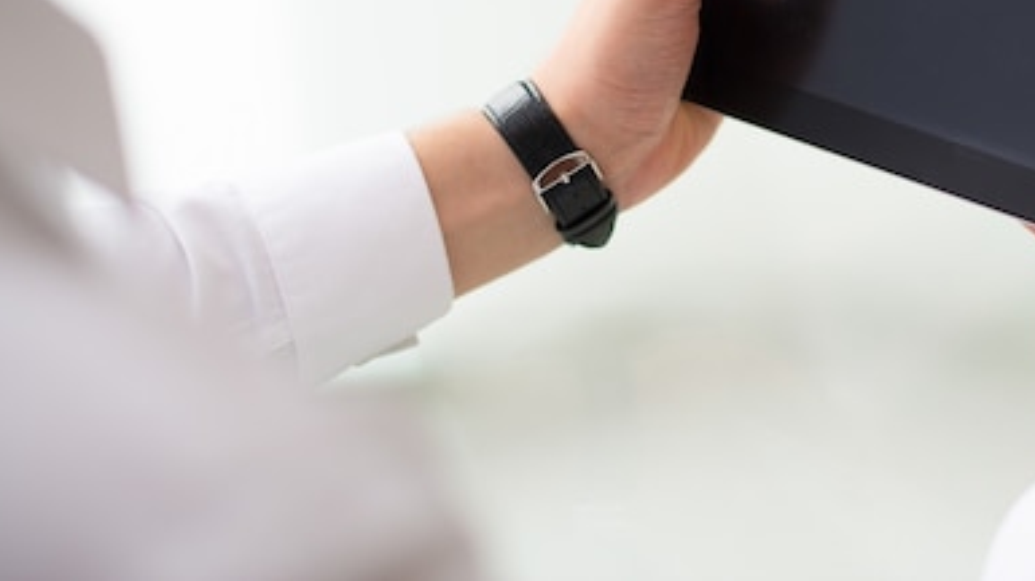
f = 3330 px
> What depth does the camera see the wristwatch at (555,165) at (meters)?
About 1.27 metres
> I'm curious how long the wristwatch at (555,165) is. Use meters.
About 0.07 metres
